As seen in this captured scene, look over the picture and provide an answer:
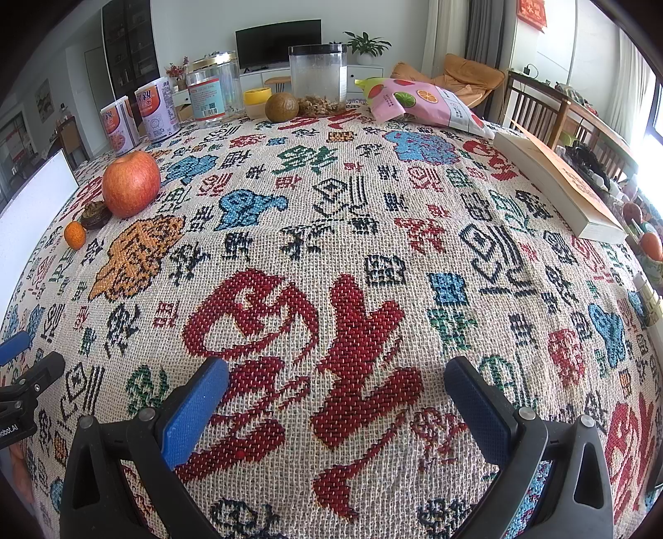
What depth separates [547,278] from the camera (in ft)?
0.46

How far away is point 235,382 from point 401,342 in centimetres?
8.1

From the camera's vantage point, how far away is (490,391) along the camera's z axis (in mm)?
73

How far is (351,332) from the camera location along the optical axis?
12.2 centimetres

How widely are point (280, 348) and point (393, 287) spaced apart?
0.222ft

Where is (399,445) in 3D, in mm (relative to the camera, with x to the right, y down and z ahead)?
(27, 67, 90)

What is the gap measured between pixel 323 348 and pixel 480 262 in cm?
11.3

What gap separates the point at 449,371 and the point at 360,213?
0.396 ft

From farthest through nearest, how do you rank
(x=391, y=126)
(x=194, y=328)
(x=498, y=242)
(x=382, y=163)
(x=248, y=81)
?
(x=248, y=81)
(x=391, y=126)
(x=382, y=163)
(x=498, y=242)
(x=194, y=328)

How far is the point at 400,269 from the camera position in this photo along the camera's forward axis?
0.473 feet

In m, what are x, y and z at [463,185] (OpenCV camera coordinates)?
(0.117, -0.091, 0.199)

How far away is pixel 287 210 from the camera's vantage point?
0.18m

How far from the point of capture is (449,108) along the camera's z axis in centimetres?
27.4

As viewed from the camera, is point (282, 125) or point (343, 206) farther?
point (282, 125)

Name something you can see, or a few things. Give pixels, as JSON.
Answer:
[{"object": "white tray", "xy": [37, 195]}]

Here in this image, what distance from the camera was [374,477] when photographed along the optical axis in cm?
8.2

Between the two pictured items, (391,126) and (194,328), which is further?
(391,126)

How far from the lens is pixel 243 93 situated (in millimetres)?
300
